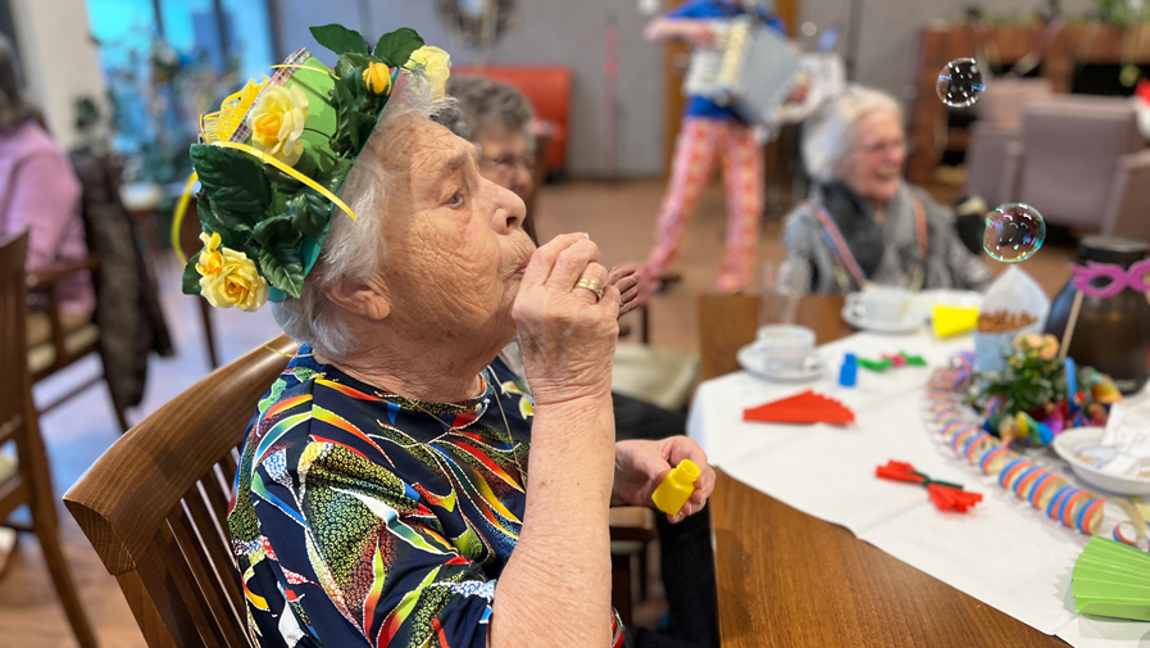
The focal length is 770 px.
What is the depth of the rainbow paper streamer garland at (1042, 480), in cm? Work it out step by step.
Endpoints: (940, 366), (1141, 548)
Physical size ≈ 36.6 cm
Size in pixels = √((1141 - 940)² + (548 - 366)²) = 271 px
Depth = focal length × physical size / size in pixels = 770 × 36.6 / 271 = 104.0 cm
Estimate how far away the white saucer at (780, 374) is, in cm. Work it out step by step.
Endpoints: (736, 357), (826, 367)
Physical size ≈ 17.2 cm
Size in pixels = √((826 - 736)² + (367 - 357)²) = 91 px
Depth = focal length × physical size / size in pixels = 770 × 17.2 / 91 = 145.5 cm
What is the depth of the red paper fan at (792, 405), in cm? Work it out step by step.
Endpoints: (743, 410), (854, 414)
Physical size ≈ 18.7 cm
Size in pixels = √((854 - 743)² + (414 - 410)²) = 111 px
Depth = focal length × physical size / size in pixels = 770 × 18.7 / 111 = 129.7 cm
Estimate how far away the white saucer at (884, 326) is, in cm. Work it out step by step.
Endpoints: (841, 317), (926, 320)
Physical size ≈ 18.7 cm
Size in pixels = √((926 - 841)² + (320 - 317)²) = 85 px
Depth = focal length × physical size / size in pixels = 770 × 18.7 / 85 = 169.4 cm
